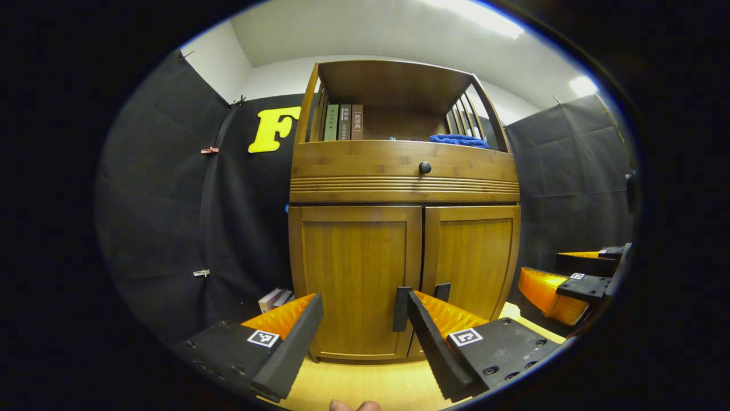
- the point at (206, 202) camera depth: 26.5 inches
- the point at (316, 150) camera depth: 14.9 inches
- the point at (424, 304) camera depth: 4.7 inches
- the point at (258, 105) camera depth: 31.6 inches
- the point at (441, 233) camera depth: 13.8 inches
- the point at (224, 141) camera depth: 29.0 inches
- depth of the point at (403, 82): 21.8 inches
